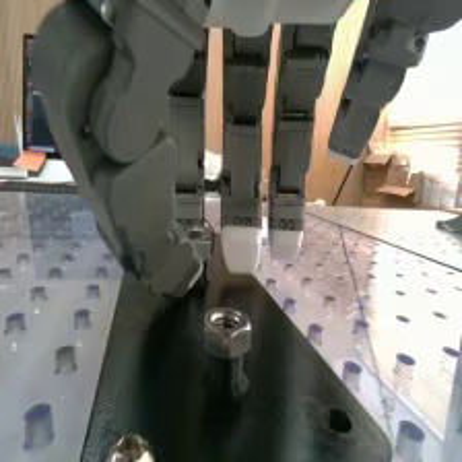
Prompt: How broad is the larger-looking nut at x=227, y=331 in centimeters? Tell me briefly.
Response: Looks like 1.2 cm.

